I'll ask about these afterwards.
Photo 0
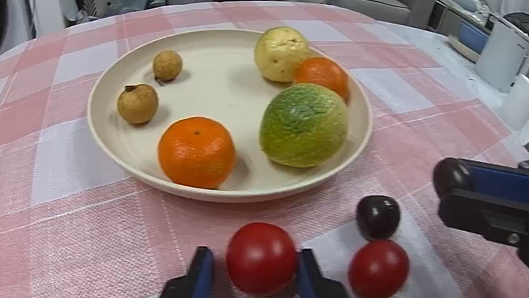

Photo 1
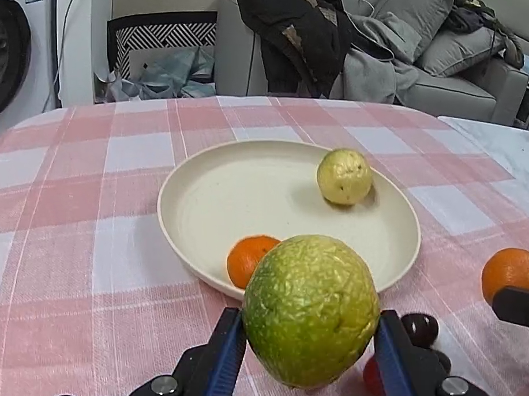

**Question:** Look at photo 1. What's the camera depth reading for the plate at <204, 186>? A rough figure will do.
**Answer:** Maybe 29 centimeters.

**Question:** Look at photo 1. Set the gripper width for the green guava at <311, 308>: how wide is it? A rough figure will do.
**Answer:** Somewhere near 5 centimeters.

